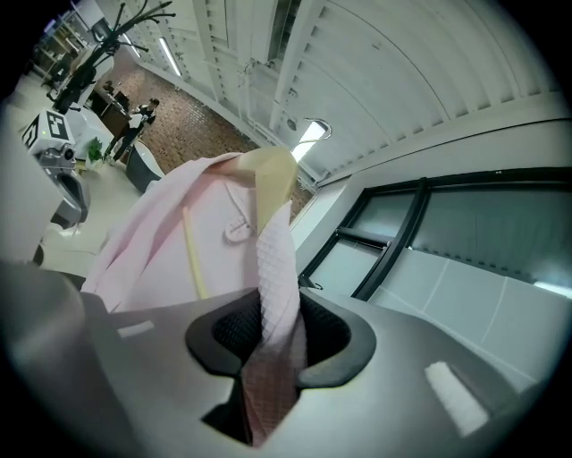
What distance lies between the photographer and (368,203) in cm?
186.3

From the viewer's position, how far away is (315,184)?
2.983 m

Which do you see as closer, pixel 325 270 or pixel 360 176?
pixel 325 270

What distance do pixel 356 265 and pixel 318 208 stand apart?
125.0 cm

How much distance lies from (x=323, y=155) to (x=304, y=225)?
140.8cm

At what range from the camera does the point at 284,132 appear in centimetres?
252.6

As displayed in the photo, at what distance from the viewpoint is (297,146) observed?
77.24 inches

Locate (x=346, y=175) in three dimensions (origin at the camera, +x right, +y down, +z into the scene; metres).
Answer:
(1.054, -0.821, 2.137)

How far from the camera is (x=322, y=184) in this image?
114.11 inches

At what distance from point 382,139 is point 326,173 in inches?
58.17

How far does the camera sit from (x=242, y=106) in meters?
2.062

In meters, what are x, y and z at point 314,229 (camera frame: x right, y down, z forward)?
(0.399, 0.079, 1.817)

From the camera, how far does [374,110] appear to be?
41.69 inches

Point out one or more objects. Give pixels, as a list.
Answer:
- hanger (267,178)

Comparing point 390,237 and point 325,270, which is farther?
point 325,270

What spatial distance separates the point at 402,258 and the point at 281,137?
3042 millimetres

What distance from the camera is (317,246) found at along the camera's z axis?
1850 millimetres

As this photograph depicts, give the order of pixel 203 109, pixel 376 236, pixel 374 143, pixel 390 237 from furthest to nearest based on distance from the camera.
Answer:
1. pixel 203 109
2. pixel 374 143
3. pixel 376 236
4. pixel 390 237
